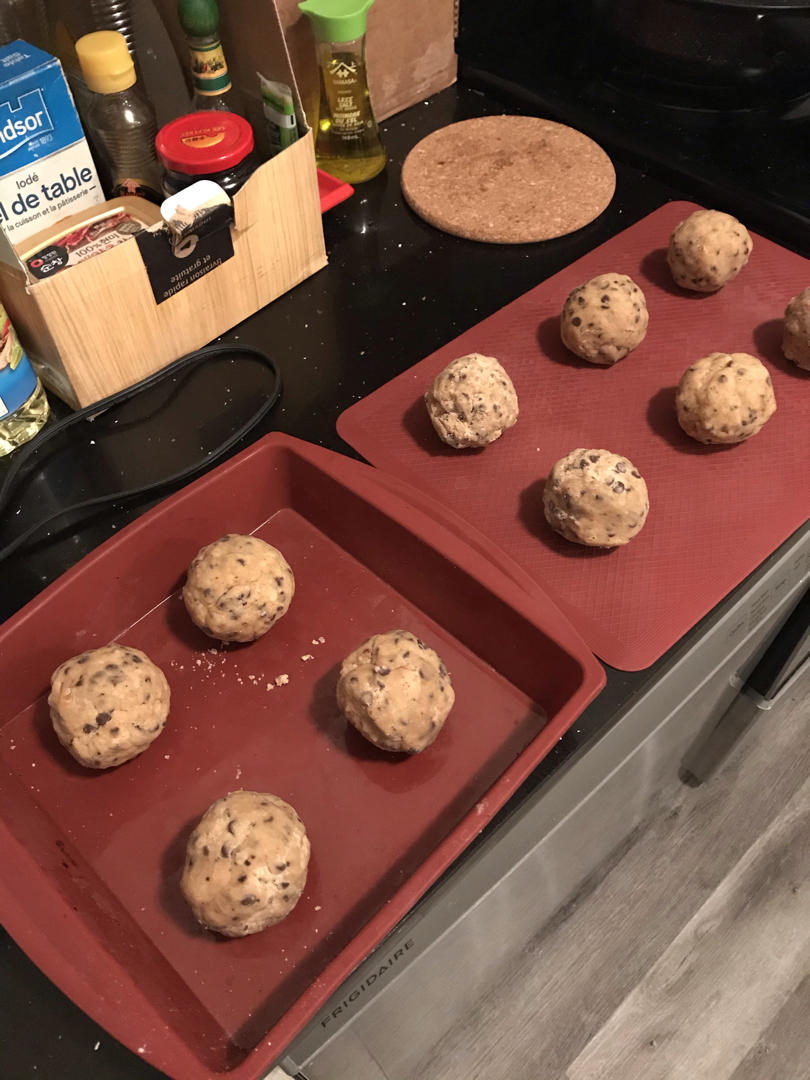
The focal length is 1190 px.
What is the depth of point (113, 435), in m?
0.87
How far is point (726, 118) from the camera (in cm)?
106.2
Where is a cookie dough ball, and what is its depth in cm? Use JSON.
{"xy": [245, 863], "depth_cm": 66.7}
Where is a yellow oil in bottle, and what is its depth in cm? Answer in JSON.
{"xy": [347, 116], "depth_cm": 99.5}
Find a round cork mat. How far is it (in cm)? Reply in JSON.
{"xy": [508, 179], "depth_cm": 103.6}
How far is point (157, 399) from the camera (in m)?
0.89
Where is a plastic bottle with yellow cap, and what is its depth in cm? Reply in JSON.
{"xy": [119, 119], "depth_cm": 88.7}
